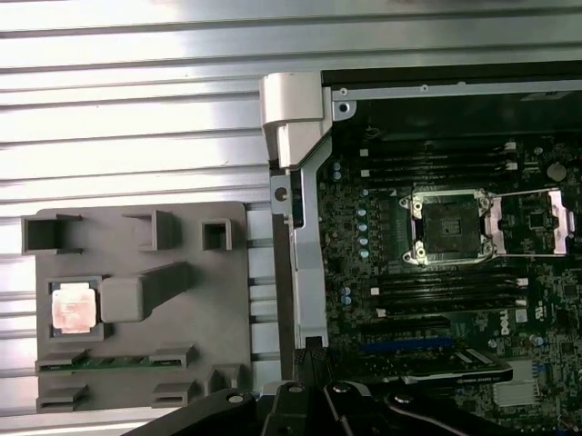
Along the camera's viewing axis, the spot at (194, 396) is 36.5 cm out.
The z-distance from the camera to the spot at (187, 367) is 35.0 cm.
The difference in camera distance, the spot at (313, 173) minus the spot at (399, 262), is -13.5 cm.
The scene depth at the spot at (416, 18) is 38.6 cm.
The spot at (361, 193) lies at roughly 36.3 cm from the camera.
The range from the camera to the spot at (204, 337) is 37.1 cm.
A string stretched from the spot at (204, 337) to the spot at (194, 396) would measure 6.0 cm.
